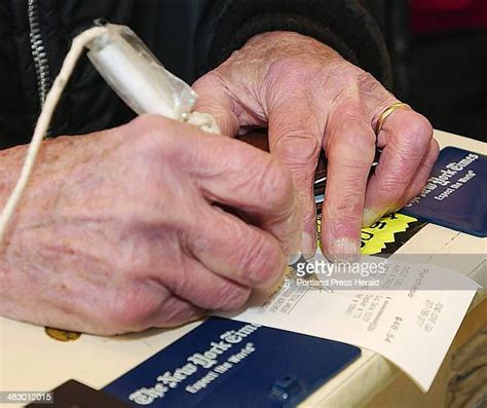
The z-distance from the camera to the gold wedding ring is 66.9 cm.
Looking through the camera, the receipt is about 57.6 cm away.
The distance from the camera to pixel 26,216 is 55.4 cm.
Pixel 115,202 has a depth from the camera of 53.9 cm.
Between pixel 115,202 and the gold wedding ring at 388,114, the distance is 18.8 cm.
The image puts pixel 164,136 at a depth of 53.8 cm.
